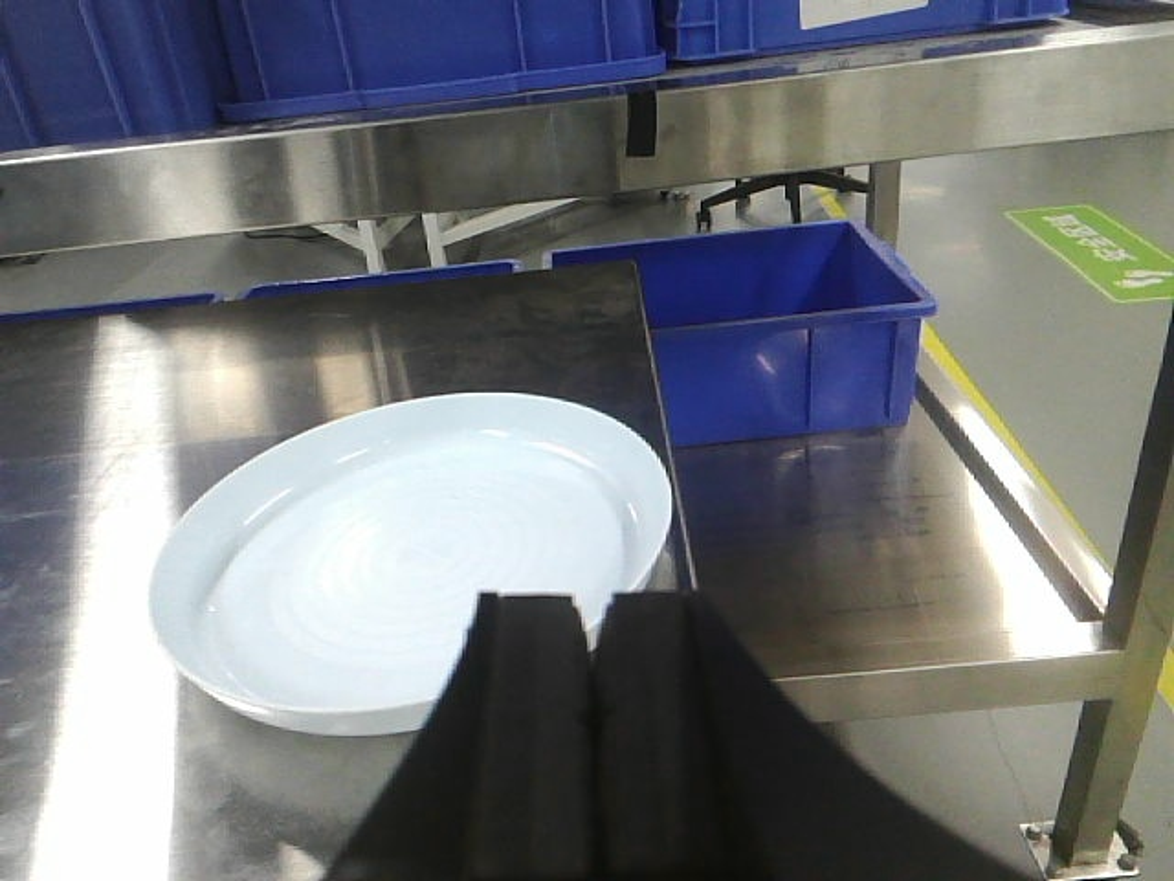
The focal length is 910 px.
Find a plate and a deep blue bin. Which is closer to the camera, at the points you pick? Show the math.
Plate: at (316, 586), depth ≈ 32.9 cm
Deep blue bin: at (307, 55), depth ≈ 66.0 cm
Comparison: 32.9 < 66.0
Closer: plate
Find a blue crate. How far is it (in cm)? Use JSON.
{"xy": [789, 325], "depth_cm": 111.7}
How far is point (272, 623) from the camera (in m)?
0.314
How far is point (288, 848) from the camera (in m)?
0.243
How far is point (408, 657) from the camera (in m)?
0.294
